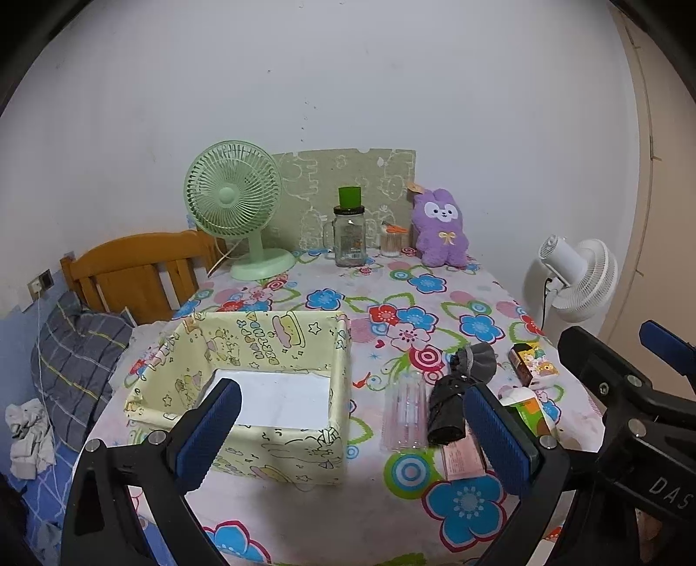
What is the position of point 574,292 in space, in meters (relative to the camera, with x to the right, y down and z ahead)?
(0.669, -0.034, 0.592)

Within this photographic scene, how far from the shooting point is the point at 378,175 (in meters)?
0.66

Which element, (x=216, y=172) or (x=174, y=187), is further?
(x=174, y=187)

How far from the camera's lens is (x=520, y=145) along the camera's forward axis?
0.59 metres

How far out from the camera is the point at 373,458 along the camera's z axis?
0.766 feet

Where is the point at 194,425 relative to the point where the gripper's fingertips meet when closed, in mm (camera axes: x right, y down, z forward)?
(-52, 6, -59)

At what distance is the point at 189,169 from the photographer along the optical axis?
1.412 feet

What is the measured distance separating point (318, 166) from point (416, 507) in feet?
2.40

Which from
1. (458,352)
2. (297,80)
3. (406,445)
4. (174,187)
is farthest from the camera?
(174,187)

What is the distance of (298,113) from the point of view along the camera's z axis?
56.4 cm

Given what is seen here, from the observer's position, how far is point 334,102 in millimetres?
552

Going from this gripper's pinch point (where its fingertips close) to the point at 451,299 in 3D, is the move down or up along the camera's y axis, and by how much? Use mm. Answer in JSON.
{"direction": "up", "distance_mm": 43}

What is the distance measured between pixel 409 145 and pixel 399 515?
75.8 cm

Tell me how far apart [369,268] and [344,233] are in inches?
4.01

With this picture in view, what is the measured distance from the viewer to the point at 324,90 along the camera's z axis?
1.746ft

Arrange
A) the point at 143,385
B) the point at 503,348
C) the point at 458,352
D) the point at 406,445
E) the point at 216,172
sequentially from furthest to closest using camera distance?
the point at 216,172 > the point at 503,348 > the point at 458,352 > the point at 406,445 > the point at 143,385

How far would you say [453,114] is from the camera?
22.03 inches

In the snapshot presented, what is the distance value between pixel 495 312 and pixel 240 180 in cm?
54.6

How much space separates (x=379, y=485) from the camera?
0.21 meters

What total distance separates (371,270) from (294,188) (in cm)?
31.7

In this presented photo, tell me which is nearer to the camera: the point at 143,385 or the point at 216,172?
the point at 143,385

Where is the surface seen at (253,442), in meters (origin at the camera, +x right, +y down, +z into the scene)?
(-0.070, 0.099, 0.165)

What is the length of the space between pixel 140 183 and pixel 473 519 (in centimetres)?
108.4

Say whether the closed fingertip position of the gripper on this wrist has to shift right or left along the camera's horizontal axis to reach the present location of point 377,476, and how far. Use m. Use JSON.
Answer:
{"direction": "right", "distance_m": 0.026}

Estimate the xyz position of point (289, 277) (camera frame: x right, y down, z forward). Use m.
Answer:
(-0.139, -0.061, 0.601)

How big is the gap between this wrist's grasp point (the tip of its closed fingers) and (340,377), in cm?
8.1

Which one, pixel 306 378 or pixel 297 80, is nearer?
pixel 306 378
